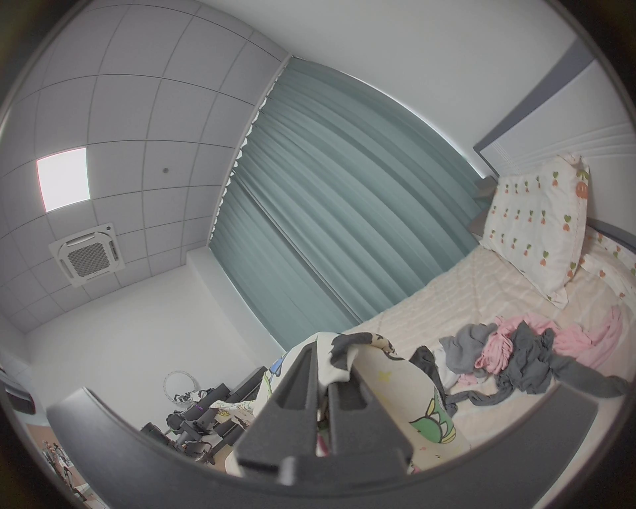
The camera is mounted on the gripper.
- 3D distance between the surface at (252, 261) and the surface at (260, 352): 1.45m.
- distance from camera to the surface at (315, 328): 2.12m.
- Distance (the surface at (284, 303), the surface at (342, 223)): 1.38m.
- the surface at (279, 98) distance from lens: 1.47m.
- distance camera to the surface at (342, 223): 1.56m.
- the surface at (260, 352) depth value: 2.43m.
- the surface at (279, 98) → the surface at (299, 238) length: 1.62m.
